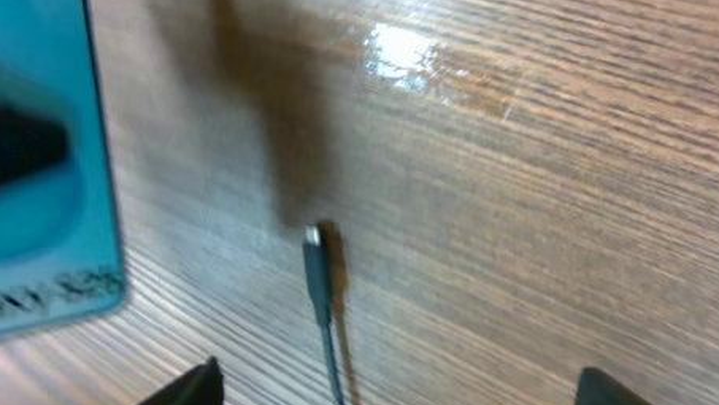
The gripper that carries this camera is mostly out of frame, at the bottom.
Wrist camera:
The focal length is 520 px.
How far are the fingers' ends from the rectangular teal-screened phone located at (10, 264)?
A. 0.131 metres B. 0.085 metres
A.
